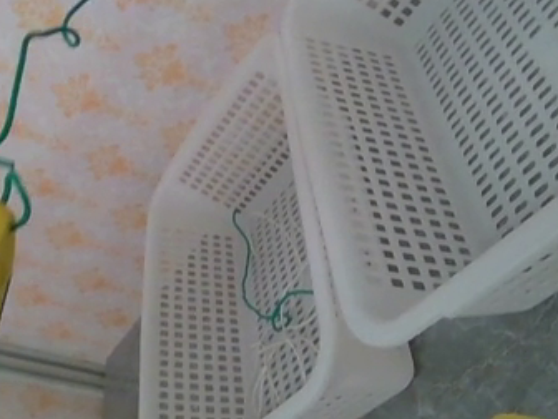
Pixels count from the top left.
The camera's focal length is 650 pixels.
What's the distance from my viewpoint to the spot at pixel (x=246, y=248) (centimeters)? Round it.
70 centimeters
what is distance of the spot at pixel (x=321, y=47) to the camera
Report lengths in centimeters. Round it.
53 centimeters
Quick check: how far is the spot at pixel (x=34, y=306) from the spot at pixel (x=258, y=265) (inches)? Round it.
16 inches
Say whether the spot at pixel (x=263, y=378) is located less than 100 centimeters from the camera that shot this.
yes
